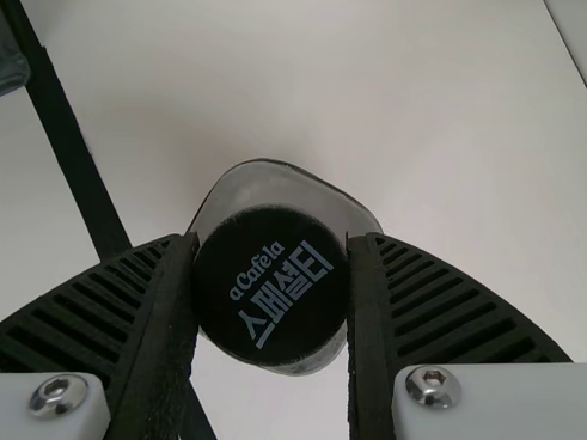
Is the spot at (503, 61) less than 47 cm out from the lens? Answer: yes
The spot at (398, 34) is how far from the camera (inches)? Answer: The spot at (398, 34) sits about 11 in away.
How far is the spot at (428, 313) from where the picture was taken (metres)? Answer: Maybe 0.09 m.
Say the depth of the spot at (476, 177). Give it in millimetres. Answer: 286 mm from the camera.
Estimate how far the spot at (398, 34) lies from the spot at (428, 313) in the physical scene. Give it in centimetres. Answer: roughly 25 cm
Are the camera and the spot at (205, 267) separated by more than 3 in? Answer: yes
